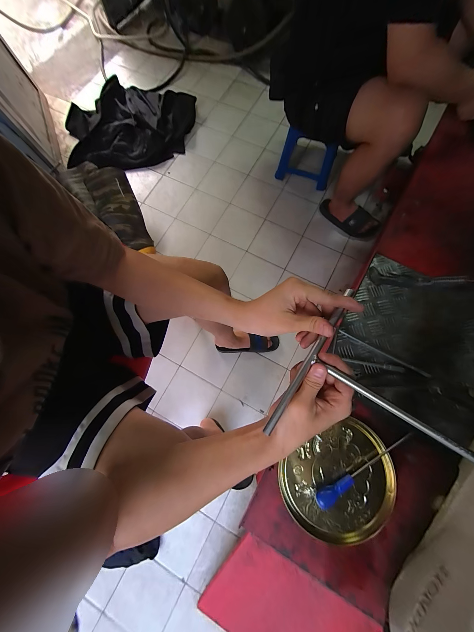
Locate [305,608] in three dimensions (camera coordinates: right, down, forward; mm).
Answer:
(197, 841, 611)

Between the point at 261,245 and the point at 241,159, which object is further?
the point at 241,159

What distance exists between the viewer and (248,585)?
0.656 m

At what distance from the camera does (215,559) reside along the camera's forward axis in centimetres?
72.2

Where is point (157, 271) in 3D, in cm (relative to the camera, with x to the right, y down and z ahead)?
(-12.4, -7.0, 33.2)

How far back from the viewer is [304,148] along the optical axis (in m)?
1.131

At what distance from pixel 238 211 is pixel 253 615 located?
1.519m

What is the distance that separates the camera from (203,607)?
69.3 cm

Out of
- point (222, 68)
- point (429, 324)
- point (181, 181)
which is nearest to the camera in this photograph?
point (429, 324)

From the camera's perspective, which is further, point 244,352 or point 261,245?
point 261,245

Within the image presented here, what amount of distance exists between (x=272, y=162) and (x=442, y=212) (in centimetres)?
82.5

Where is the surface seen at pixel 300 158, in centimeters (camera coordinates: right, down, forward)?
(33.3, -82.4, 111.1)

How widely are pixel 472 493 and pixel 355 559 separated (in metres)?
0.371

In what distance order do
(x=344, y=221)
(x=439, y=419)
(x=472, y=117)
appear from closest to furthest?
(x=439, y=419)
(x=472, y=117)
(x=344, y=221)

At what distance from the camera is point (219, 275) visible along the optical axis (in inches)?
16.26

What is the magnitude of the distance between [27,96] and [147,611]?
232.7 cm

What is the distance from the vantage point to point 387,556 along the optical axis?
0.469 m

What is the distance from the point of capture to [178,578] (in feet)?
2.361

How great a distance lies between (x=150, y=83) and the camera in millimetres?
1303

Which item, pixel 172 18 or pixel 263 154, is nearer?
pixel 263 154

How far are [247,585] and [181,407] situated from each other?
566 mm

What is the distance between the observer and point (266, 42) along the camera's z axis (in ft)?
3.824

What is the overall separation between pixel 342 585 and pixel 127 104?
2.013m
